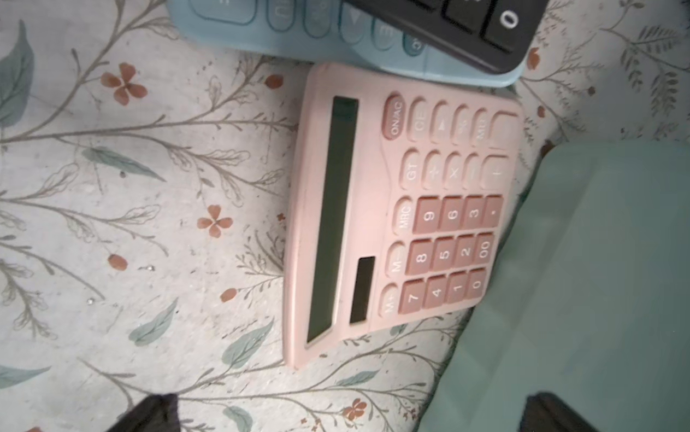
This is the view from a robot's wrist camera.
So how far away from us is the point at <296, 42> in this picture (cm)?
That's 14.3 cm.

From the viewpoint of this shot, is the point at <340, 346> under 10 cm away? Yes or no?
no

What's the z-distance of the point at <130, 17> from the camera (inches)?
5.3 in.

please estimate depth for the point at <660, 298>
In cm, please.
About 15.3 cm from the camera.

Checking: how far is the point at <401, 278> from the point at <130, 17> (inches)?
Close to 6.2 in.

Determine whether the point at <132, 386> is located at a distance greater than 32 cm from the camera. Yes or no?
no

